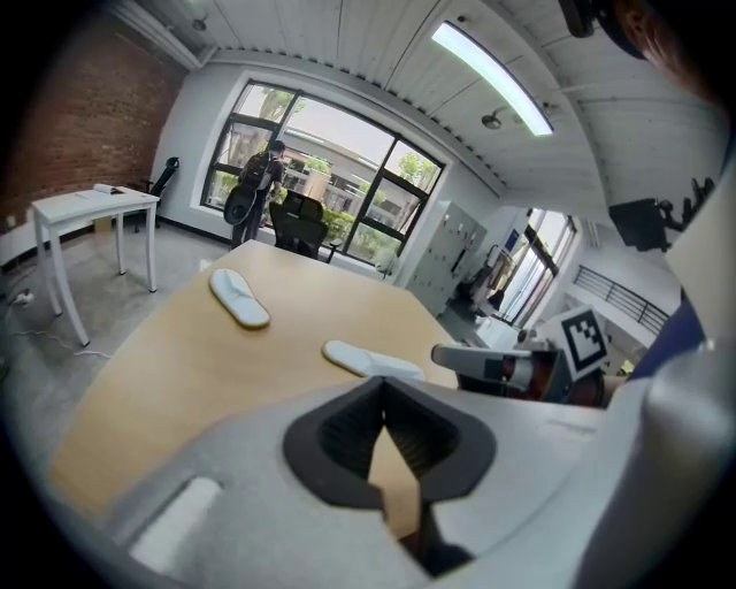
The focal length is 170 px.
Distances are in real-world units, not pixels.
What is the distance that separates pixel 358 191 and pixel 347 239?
31.04 inches

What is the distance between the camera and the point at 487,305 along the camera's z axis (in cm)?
337.0

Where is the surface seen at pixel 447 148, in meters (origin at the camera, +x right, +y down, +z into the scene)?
(1.097, -2.144, 2.069)

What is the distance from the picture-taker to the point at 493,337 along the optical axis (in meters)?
3.038

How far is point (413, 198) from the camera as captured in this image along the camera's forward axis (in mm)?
2671

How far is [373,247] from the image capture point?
2951 millimetres

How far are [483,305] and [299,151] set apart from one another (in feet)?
14.376

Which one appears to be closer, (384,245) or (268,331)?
(268,331)

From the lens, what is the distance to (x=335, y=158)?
219.7 cm

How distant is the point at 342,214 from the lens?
8.550ft

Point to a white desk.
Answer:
(86,212)

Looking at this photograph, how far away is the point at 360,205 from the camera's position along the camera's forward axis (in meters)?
2.581

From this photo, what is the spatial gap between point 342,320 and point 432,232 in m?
2.174

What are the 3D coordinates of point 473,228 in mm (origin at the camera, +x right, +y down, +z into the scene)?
(1470, -933, 2317)

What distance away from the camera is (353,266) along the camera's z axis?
8.785 feet

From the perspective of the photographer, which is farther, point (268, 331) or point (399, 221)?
point (399, 221)

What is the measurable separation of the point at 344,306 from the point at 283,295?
0.682ft

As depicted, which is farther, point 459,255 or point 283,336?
point 459,255
